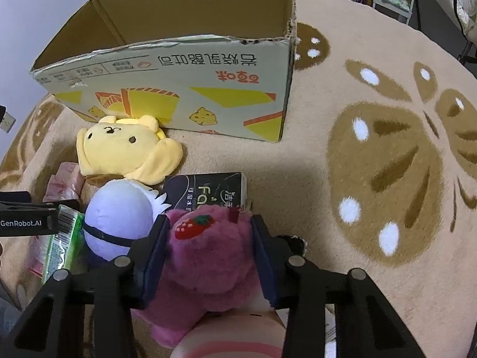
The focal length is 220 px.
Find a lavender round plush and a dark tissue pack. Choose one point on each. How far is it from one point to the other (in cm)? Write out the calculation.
Lavender round plush: at (119, 216), depth ≈ 13.7 cm
Dark tissue pack: at (206, 190), depth ≈ 15.6 cm
Gap in the image plane ≈ 6.3 cm
Depth gap = 15.6 - 13.7 = 1.9 cm
Straight-line distance = sqrt(gap in the image plane^2 + depth gap^2) = sqrt(6.3^2 + 1.9^2) = 6.6 cm
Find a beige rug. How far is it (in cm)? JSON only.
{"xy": [366, 247], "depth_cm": 12.9}
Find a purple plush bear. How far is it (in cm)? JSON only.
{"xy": [206, 258], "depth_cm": 9.3}
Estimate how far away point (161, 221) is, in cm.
10.4
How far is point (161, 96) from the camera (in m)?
0.156
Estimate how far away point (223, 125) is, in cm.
17.9
